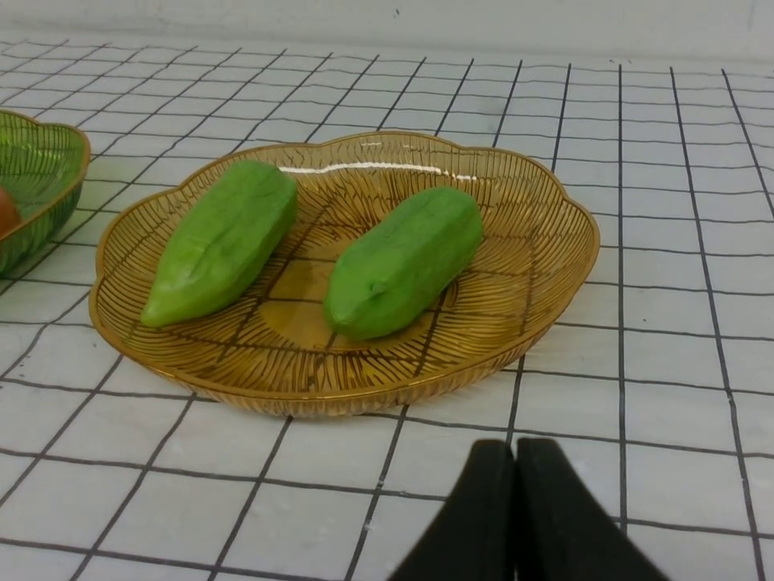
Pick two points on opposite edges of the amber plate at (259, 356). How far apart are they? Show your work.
Real size ≈ 23.9 cm
Opposite edges: (89, 308), (599, 243)
Apparent size = sqrt((599 - 89)^2 + (308 - 243)^2) = 514 px
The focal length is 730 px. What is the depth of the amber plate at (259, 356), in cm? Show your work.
Distance = focal length * real size / apparent size = 730 * 23.9 / 514 = 33.9 cm
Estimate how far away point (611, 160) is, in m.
0.541
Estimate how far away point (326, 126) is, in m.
0.590
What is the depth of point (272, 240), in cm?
39.7
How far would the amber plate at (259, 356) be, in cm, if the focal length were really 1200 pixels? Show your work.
Distance = focal length * real size / apparent size = 1200 * 23.9 / 514 = 55.8 cm
